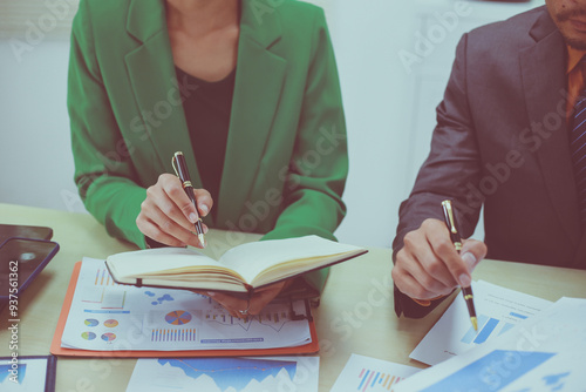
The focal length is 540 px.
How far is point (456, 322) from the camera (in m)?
0.890
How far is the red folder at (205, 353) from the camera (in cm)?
79.4
